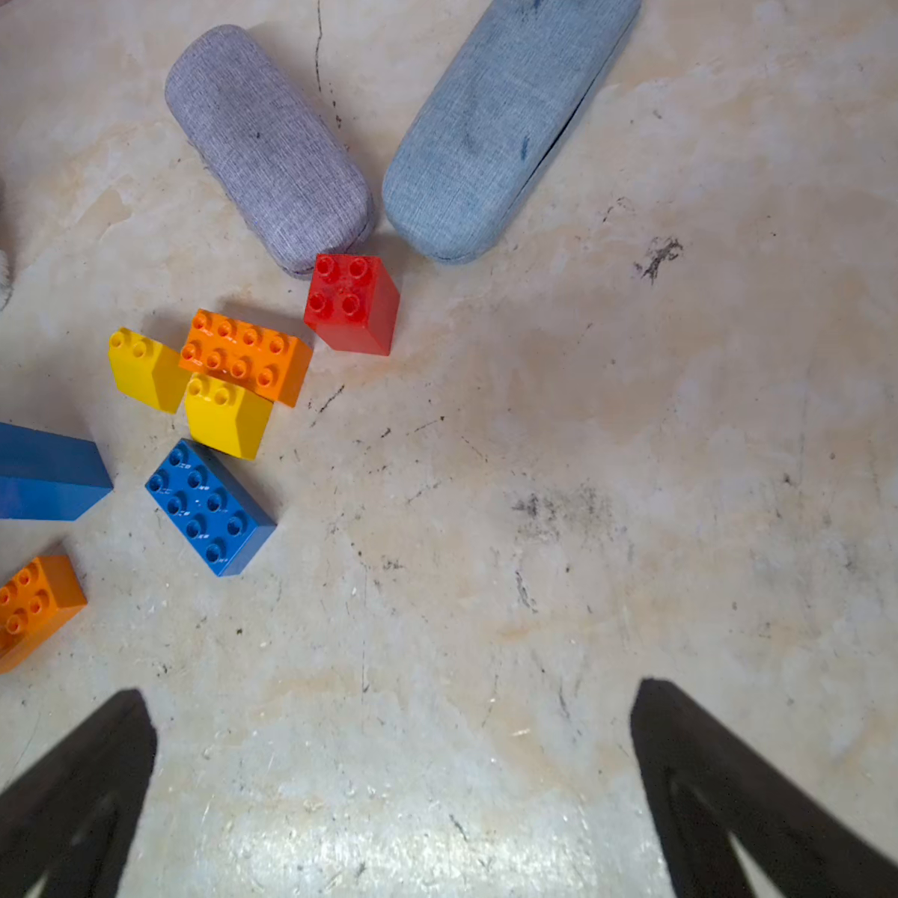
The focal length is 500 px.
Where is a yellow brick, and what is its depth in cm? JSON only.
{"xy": [226, 413], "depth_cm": 24.9}
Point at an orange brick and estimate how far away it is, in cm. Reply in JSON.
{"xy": [36, 603], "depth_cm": 27.0}
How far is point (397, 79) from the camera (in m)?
0.29
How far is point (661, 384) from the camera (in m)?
0.23
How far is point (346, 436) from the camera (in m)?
0.26
